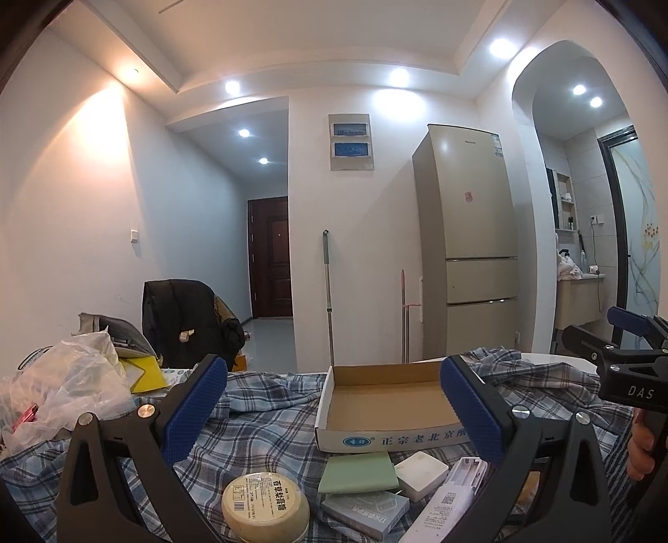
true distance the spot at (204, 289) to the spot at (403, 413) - 1.42m
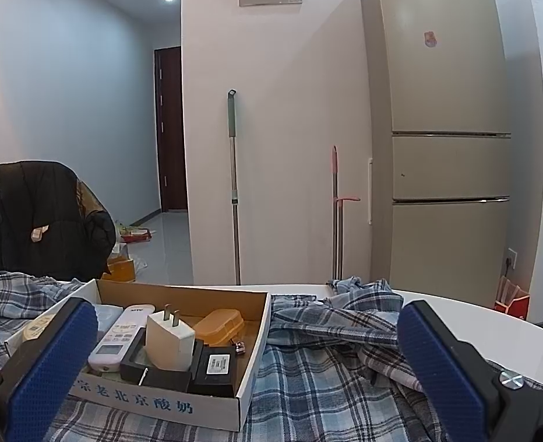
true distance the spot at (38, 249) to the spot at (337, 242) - 1.35m
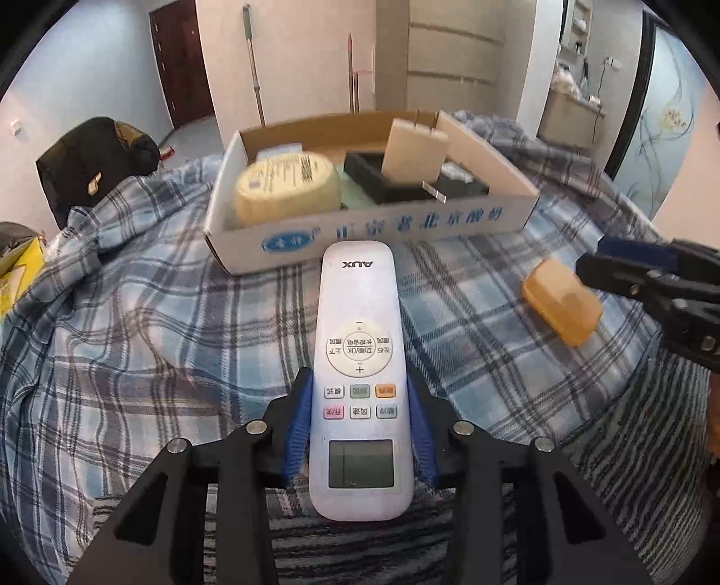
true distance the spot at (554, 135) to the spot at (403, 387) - 2.18m
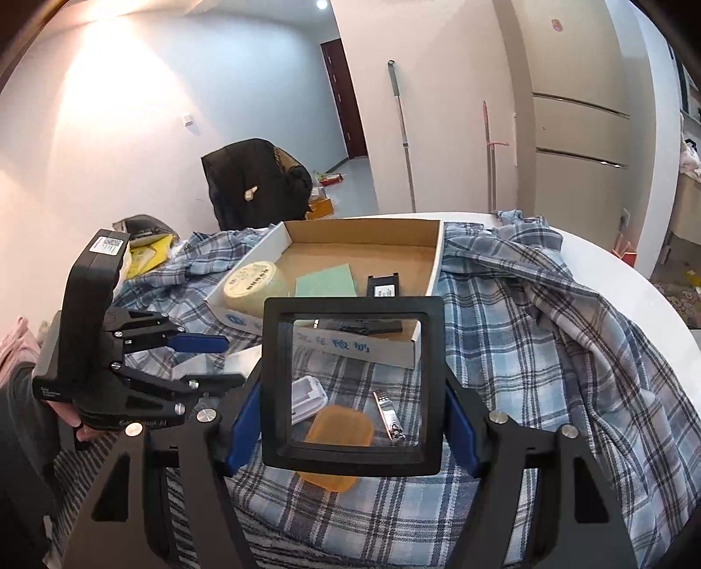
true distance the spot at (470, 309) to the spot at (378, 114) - 1.58m
